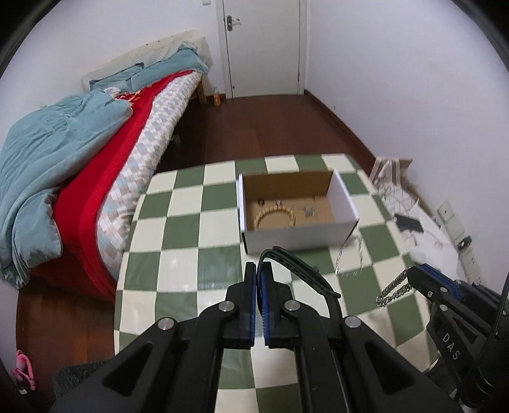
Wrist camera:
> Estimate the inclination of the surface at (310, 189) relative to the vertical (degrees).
3
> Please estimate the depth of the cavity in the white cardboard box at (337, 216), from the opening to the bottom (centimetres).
7.1
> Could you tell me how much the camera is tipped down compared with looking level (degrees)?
50
